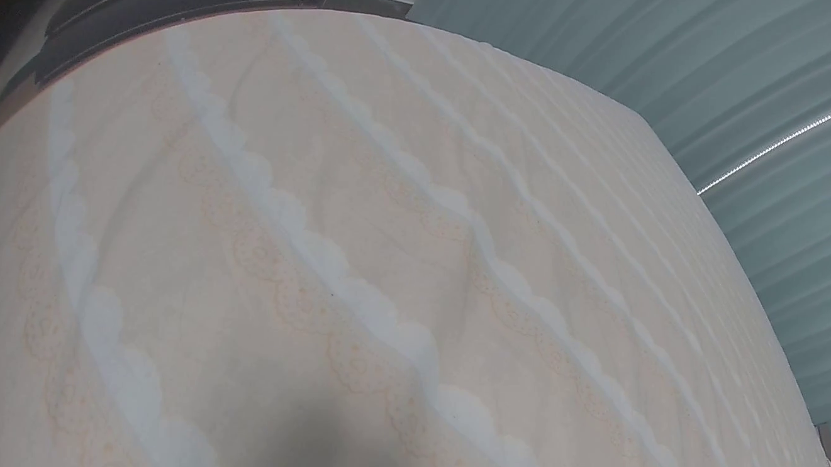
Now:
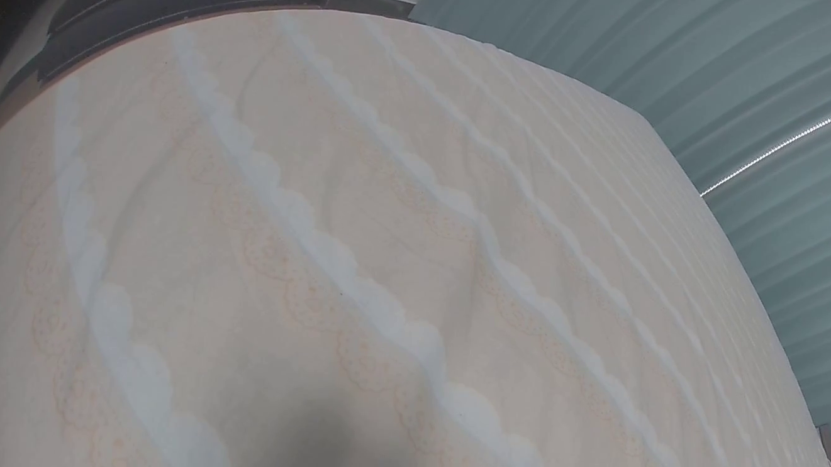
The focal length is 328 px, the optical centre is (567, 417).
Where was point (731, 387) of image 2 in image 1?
[730, 387]
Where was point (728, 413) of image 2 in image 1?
[727, 413]
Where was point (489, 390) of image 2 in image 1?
[483, 392]
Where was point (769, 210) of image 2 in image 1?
[767, 210]
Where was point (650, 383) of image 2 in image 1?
[647, 383]
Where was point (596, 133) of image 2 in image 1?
[593, 132]
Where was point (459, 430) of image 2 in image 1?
[452, 433]
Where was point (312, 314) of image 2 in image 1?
[303, 316]
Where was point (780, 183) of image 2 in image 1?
[778, 182]
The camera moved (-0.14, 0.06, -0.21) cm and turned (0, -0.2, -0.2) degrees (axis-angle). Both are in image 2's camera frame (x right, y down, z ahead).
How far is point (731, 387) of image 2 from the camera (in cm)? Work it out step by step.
In image 1: (730, 387)
Lens distortion: too large to triangulate
Depth by eye ≈ 36.4 cm
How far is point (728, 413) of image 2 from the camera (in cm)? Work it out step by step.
In image 1: (727, 413)
Lens distortion: too large to triangulate
Depth by eye ≈ 32.9 cm
